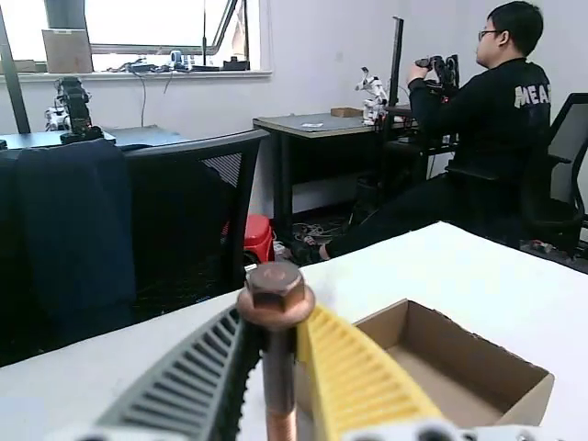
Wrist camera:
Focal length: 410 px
Estimate the camera's range to pixel 63,224. [meters]
=> around 0.48 m
From where the camera stands, is pixel 335,210 or pixel 346,118 closer?
=> pixel 346,118
If you stretched a string from pixel 63,224 straight to pixel 335,210, how long would it be in meters?
=> around 2.88 m
how far apart pixel 139,118 and pixel 323,132
[meters]
=> around 1.01 m
what is distance of pixel 323,132 to the camera
[meters]
=> around 2.26 m
Find the depth of pixel 139,118. [meters]
=> around 2.27 m
How far is pixel 284,154 from where the picture was taken in meters?
=> around 2.64 m
Distance, pixel 284,154 to pixel 231,21 in meters?
=> around 0.85 m
